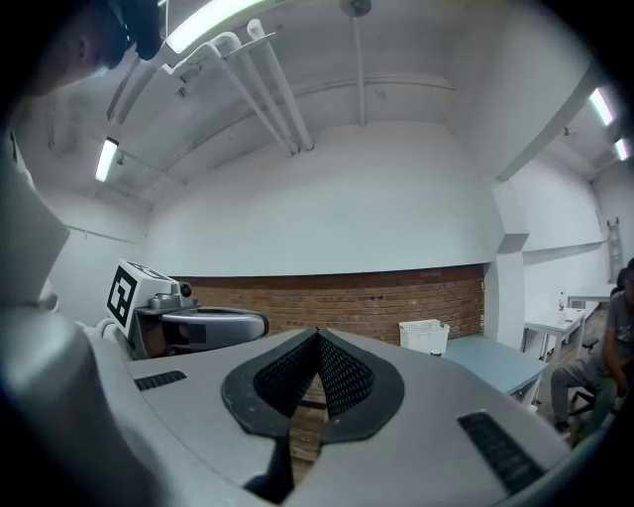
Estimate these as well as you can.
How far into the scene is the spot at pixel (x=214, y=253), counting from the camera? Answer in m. 1.54 m from the camera.
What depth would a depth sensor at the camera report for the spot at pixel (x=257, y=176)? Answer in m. Roughly 1.56 m from the viewpoint.
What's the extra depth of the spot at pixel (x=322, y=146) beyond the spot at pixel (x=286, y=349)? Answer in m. The spot at pixel (x=322, y=146) is farther by 1.34 m.
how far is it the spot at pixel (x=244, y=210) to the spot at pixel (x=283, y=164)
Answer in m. I'd say 0.67 m.
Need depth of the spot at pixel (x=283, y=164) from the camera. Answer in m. About 1.49 m.
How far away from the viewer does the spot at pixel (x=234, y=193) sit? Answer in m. The depth is 1.60 m.
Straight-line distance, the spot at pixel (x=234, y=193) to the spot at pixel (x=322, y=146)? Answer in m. About 1.17 m.
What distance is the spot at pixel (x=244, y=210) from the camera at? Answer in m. It's 1.52 m away.
